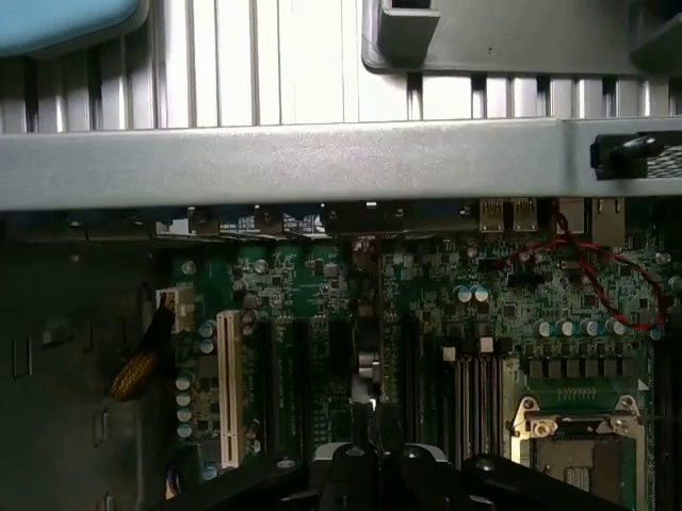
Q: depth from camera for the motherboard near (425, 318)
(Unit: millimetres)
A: 241 mm.
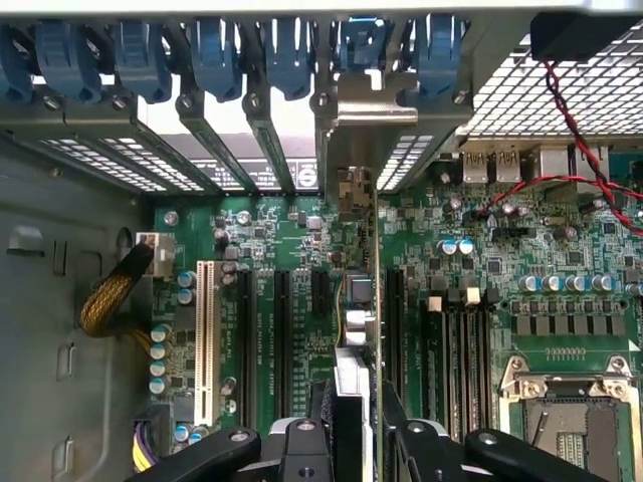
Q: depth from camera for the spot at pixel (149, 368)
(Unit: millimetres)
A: 230 mm.
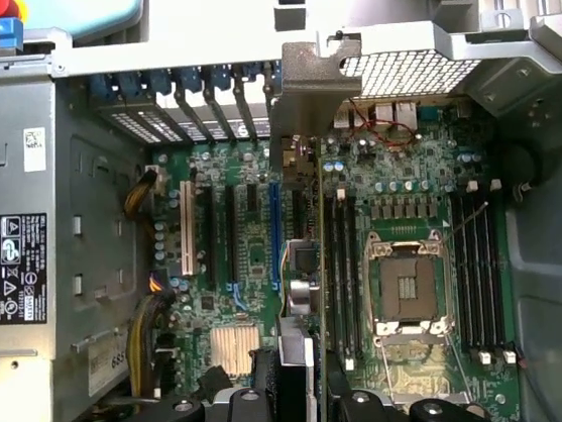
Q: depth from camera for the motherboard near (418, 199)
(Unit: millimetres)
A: 368 mm.
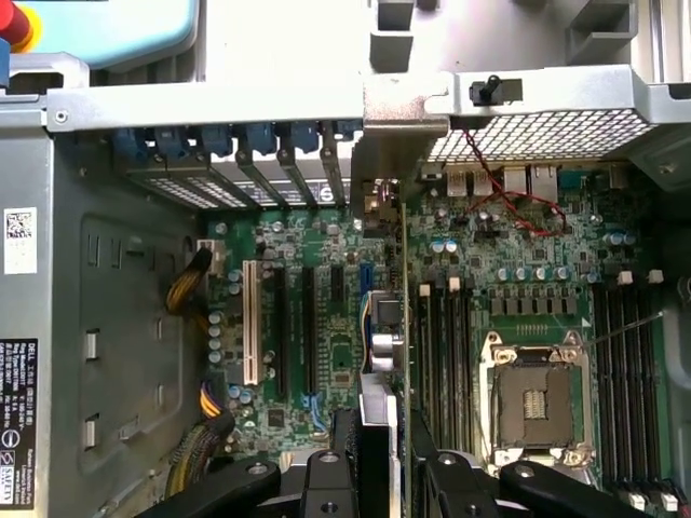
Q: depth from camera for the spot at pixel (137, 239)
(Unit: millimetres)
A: 231 mm.
